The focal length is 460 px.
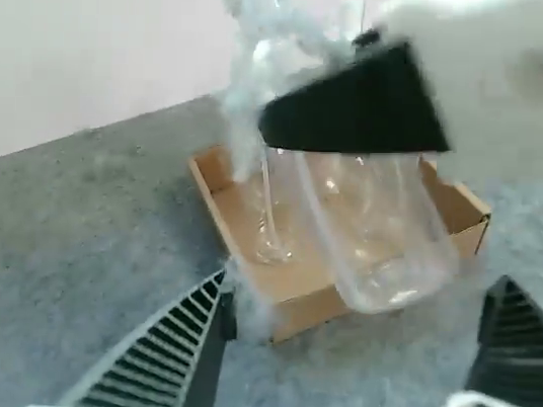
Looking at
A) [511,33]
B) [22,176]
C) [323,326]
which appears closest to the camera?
[511,33]

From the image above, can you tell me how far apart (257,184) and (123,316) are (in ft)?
0.478

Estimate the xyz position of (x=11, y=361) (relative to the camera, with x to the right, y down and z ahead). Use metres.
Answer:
(-0.166, 0.101, 0.288)

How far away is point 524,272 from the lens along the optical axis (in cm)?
29.8

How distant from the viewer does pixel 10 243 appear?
36.1 cm

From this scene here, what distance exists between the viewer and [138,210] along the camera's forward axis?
1.229 feet

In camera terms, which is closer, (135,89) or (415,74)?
(415,74)

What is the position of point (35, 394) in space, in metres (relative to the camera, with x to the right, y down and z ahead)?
(-0.142, 0.115, 0.271)

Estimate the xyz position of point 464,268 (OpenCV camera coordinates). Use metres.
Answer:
(0.126, 0.043, 0.305)

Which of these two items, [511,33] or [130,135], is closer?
[511,33]

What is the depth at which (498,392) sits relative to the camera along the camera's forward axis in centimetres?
8.1

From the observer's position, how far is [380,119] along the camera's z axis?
0.108m

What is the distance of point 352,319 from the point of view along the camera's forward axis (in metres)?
0.287

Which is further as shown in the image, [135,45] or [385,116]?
[135,45]

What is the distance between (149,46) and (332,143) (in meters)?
0.377

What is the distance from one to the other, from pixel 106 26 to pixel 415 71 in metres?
0.389

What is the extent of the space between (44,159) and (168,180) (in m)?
0.136

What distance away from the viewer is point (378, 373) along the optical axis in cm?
26.2

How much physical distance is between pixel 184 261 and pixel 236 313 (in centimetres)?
21.2

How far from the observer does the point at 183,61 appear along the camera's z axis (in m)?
0.462

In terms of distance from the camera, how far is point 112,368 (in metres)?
0.089

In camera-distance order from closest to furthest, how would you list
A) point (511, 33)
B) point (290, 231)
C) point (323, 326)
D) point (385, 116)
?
point (511, 33) < point (385, 116) < point (323, 326) < point (290, 231)

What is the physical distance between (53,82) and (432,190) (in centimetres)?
35.1
